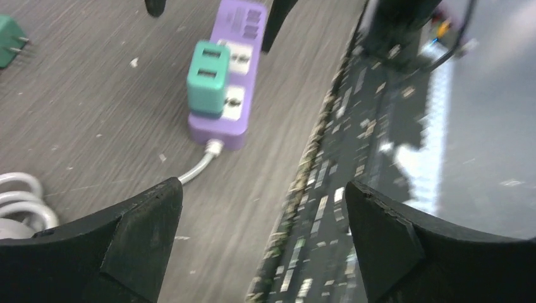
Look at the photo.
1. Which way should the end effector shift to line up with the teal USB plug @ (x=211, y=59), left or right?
left
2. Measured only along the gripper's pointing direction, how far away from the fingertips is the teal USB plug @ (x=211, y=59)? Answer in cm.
9.4
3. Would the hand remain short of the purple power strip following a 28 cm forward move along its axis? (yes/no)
no
